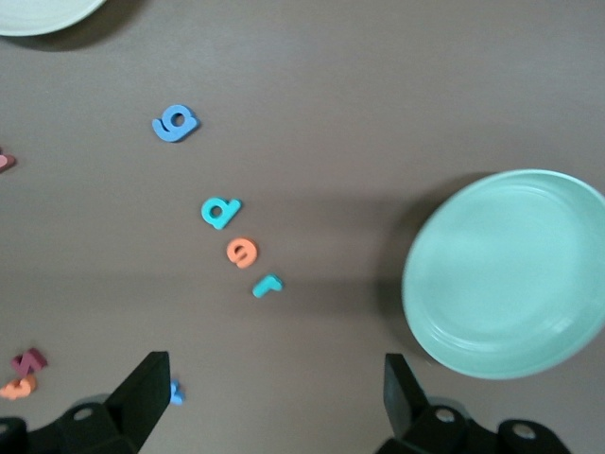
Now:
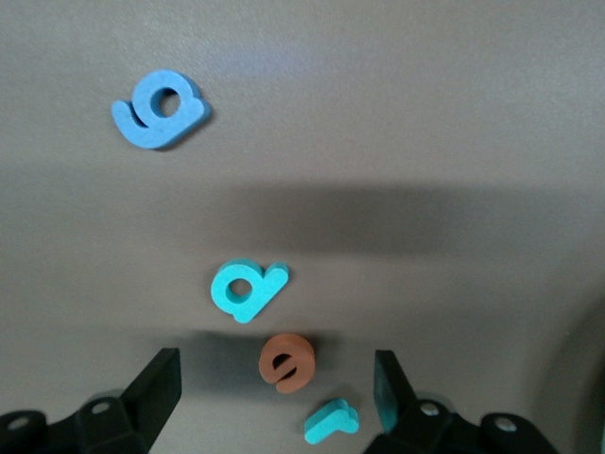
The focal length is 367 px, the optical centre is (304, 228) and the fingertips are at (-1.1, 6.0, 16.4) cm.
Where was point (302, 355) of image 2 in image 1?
[250, 246]
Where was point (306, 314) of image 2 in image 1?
[251, 226]
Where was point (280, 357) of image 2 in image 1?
[238, 247]
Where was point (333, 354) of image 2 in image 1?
[266, 247]
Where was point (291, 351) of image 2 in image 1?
[244, 244]
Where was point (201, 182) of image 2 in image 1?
[196, 157]
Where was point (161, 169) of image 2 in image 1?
[175, 152]
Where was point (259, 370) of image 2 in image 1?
[227, 254]
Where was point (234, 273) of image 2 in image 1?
[213, 203]
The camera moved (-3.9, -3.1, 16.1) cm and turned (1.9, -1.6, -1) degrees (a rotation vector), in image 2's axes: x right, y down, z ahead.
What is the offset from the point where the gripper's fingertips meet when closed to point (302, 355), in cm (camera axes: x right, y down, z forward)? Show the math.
Same point in image 1: (250, 246)
Lens distortion: small
With the camera's turn undone = (250, 246) rotated by (-1.9, 1.6, 1) degrees = (260, 257)
Disparity in y = 257 - 355 = -98 px
Pixels from centre = 257 - 228 = 29 px
Depth = (focal length * move down - pixels from centre * move ahead) / disparity = (367 * (-3.1) - 29 * 16.1) / (-98) = (-1137.7 - 466.9) / (-98) = -1604.6 / (-98) = 16.4 cm
Right of the camera = (x - centre x) * depth / focal length = (302 - 304) * 16.4 / 367 = -0.1 cm
Down from the camera = (y - centre y) * depth / focal length = (355 - 228) * 16.4 / 367 = 5.7 cm
From the fingertips = (right, down, depth) - fingertips = (-0.1, 5.7, 16.4) - (-1.1, 6.0, 16.4) = (1.0, -0.3, 0.0) cm
Would closing now pinch that exact spot? yes
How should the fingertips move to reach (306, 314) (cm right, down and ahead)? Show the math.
Same point in image 1: (251, 226)
Lens distortion: small
With the camera's turn undone = (251, 226) rotated by (-1.9, 1.6, 1) degrees = (261, 237)
Disparity in y = 237 - 314 = -77 px
Pixels from centre = 237 - 228 = 9 px
Depth = (focal length * move down - pixels from centre * move ahead) / disparity = (367 * (-3.1) - 9 * 16.1) / (-77) = (-1137.7 - 144.9) / (-77) = -1282.6 / (-77) = 16.7 cm
Right of the camera = (x - centre x) * depth / focal length = (306 - 304) * 16.7 / 367 = 0.1 cm
Down from the camera = (y - centre y) * depth / focal length = (314 - 228) * 16.7 / 367 = 3.9 cm
From the fingertips = (right, down, depth) - fingertips = (0.1, 3.9, 16.7) - (-1.1, 6.0, 16.4) = (1.2, -2.1, 0.3) cm
Would closing now pinch that exact spot? no
